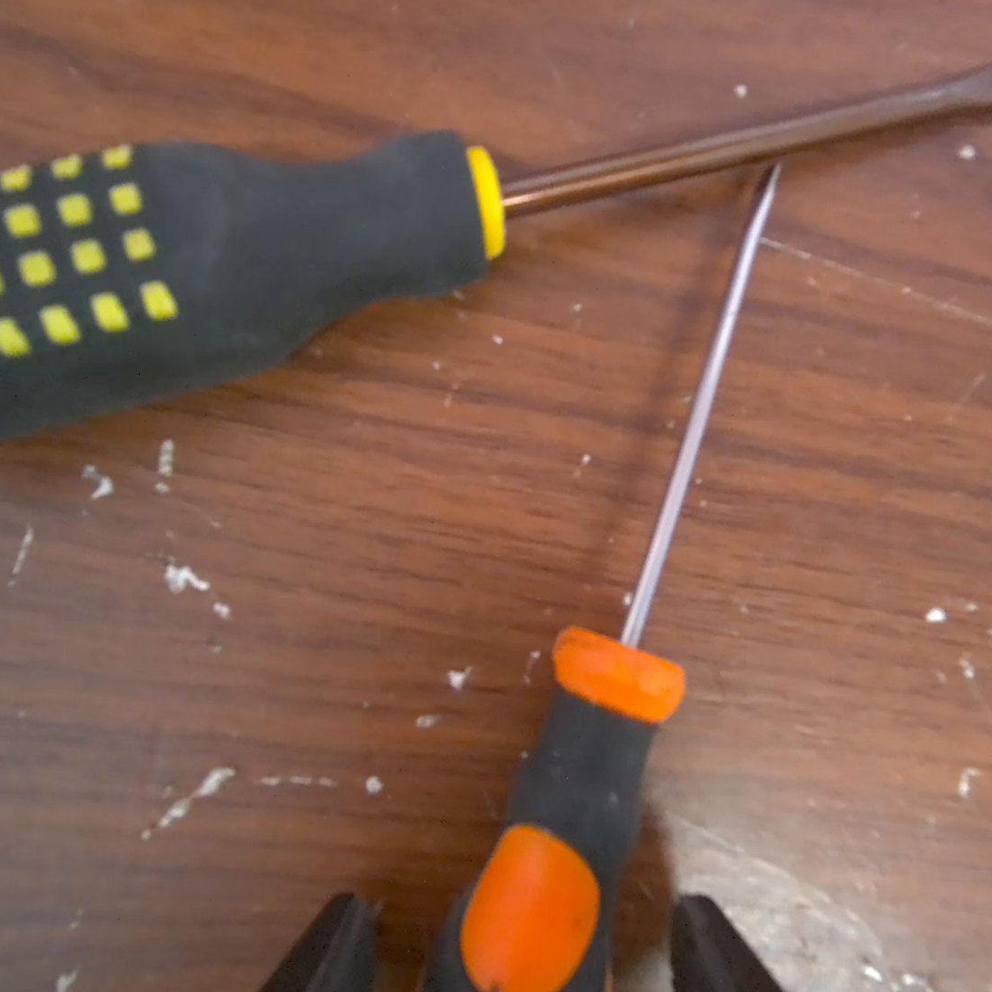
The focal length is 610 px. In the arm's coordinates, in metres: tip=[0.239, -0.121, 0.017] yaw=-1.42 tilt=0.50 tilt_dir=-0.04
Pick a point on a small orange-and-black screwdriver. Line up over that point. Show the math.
Small orange-and-black screwdriver: at (584, 780)
Going straight down, the gripper lands at: (515, 904)
Error right in the image ≈ 0.008 m
Error up in the image ≈ 0.022 m
Image right, in the arm's axes = (cos(yaw), sin(yaw)) = (cos(-1.42), sin(-1.42)) = (0.150, -0.989)
Image up, in the arm's axes = (-sin(yaw), cos(yaw)) = (0.989, 0.150)
Move = error right · image right + error up · image up = 0.008 · (0.150, -0.989) + 0.022 · (0.989, 0.150) = (0.023, -0.005) m
Goal = tip + move = (0.239, -0.121) + (0.023, -0.005) = (0.262, -0.126) m
Length of the move = √(0.023² + (-0.005)²) = 0.024 m
Lined up before the move (within 0.02 m)? 0.024 ≥ 0.02, so no
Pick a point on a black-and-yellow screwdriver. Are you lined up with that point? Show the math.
Black-and-yellow screwdriver: at (67, 280)
Going straight down, the gripper lands at: (515, 904)
Error right in the image ≈ -0.053 m
Error up in the image ≈ 0.080 m
Image right, in the arm's axes = (cos(yaw), sin(yaw)) = (cos(-1.42), sin(-1.42)) = (0.150, -0.989)
Image up, in the arm's axes = (-sin(yaw), cos(yaw)) = (0.989, 0.150)
Move = error right · image right + error up · image up = -0.053 · (0.150, -0.989) + 0.080 · (0.989, 0.150) = (0.071, 0.064) m
Goal = tip + move = (0.239, -0.121) + (0.071, 0.064) = (0.310, -0.057) m
Length of the move = √(0.071² + 0.064²) = 0.096 m
Lined up (within 0.02 m)? 0.096 ≥ 0.02, so no
